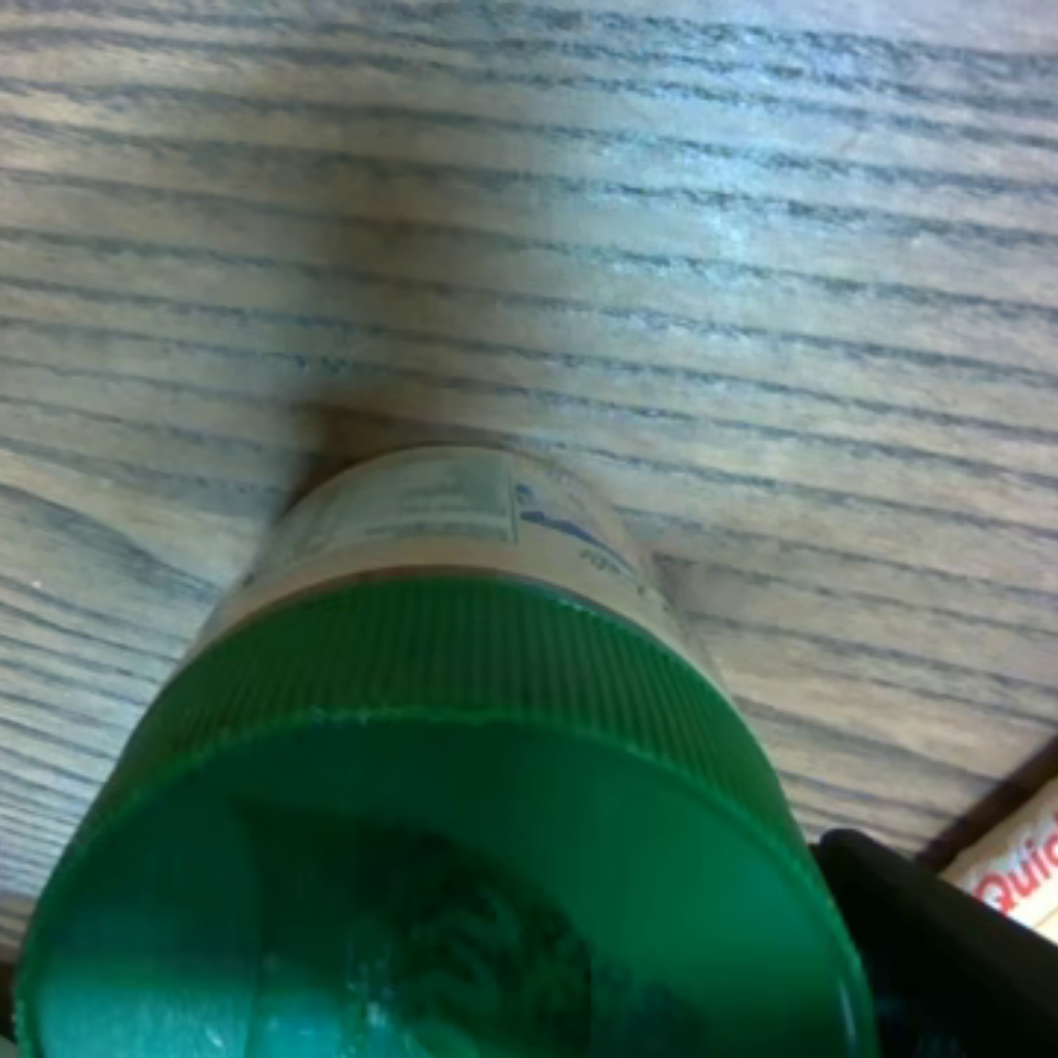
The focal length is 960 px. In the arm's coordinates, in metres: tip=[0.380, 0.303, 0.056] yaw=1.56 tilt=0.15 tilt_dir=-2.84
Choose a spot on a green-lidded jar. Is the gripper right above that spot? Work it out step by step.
Green-lidded jar: at (439, 847)
Where the gripper would land: (392, 874)
Gap right in the image ≈ 0.005 m
Gap up in the image ≈ 0.019 m
Image right, in the arm's axes = (cos(yaw), sin(yaw)) = (cos(1.56), sin(1.56)) = (0.011, 1.000)
Image up, in the arm's axes = (-sin(yaw), cos(yaw)) = (-1.000, 0.011)
Move = gap right × image right + gap up × image up = 0.005 × (0.011, 1.000) + 0.019 × (-1.000, 0.011) = (-0.019, 0.005) m
Target = tip + move = (0.380, 0.303) + (-0.019, 0.005) = (0.361, 0.308) m
Length of the move = √((-0.019)² + 0.005²) = 0.01965 m
Lined up (within 0.02 m)? 0.01965 < 0.02, so yes
